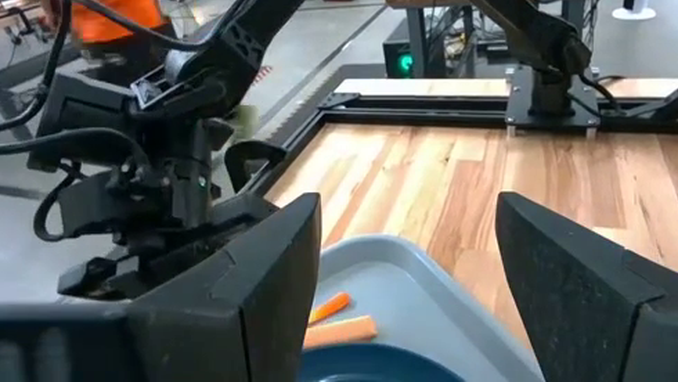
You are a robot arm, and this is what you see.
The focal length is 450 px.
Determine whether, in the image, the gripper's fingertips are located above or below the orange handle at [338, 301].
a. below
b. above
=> b. above
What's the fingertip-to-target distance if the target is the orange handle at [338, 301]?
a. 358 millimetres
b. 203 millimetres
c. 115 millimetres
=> a. 358 millimetres
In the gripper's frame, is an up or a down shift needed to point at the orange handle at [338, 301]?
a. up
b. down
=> b. down
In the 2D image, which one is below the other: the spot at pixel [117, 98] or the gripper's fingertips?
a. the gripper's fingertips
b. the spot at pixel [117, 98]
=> a. the gripper's fingertips
